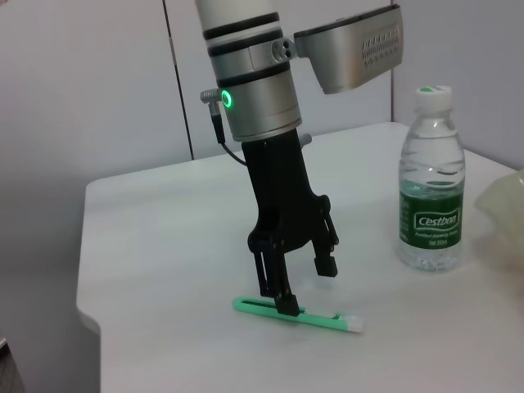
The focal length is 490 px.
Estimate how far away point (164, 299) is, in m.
0.51
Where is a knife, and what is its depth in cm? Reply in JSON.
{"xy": [295, 314], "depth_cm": 42.1}
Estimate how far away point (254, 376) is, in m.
0.40
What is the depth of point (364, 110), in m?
0.97
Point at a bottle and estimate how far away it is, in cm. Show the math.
Location: (431, 210)
Endpoints: (431, 271), (433, 87)
Size in the image = √((433 − 431)² + (271 − 87)²) = 184 px
Actual size ≈ 17.8 cm
Depth = focal length × actual size / size in the image = 490 × 17.8 / 184 = 47.4 cm
